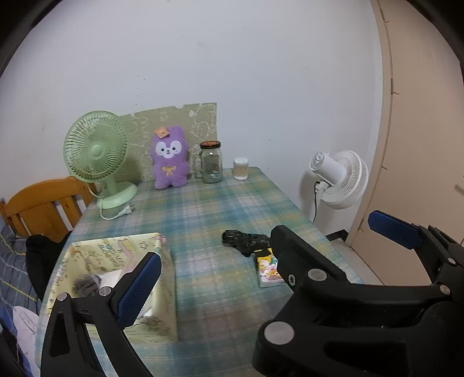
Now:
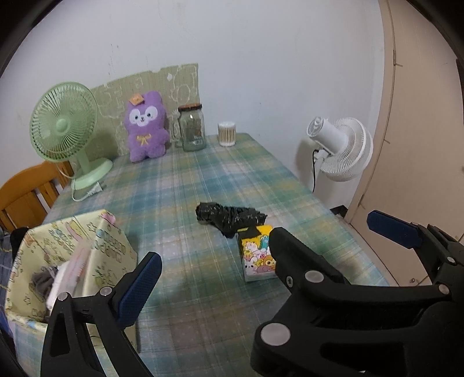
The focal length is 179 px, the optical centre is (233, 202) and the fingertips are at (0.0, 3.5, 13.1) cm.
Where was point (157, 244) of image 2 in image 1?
[190, 260]
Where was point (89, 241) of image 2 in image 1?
[138, 256]
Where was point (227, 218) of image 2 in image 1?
[246, 242]
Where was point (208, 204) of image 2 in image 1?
[232, 231]
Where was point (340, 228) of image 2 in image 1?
[332, 250]
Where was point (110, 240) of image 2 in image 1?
[163, 255]
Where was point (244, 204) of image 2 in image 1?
[257, 232]
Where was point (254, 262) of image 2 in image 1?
[267, 273]
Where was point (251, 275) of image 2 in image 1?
[265, 282]
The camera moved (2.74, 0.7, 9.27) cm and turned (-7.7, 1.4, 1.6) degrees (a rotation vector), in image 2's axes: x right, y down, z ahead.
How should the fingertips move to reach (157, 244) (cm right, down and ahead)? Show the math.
In image 1: (190, 260)
Lens distortion: too large to triangulate
Estimated depth ≈ 26.0 cm
Right of the camera ≈ -12.0 cm
Down from the camera ≈ 6.5 cm
Offset = (right, down, depth) − fingertips = (-12.0, 6.5, 26.0) − (0.0, 3.5, 13.1) = (-12.0, 3.0, 12.9) cm
If I closed now, would that point be between the fingertips? no
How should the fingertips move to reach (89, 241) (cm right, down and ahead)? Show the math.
In image 1: (138, 256)
Lens distortion: too large to triangulate
Estimated depth ≈ 18.3 cm
Right of the camera ≈ -20.0 cm
Down from the camera ≈ 5.4 cm
Offset = (right, down, depth) − fingertips = (-20.0, 5.4, 18.3) − (0.0, 3.5, 13.1) = (-20.0, 1.9, 5.2) cm
If I closed now, would that point be between the fingertips? no
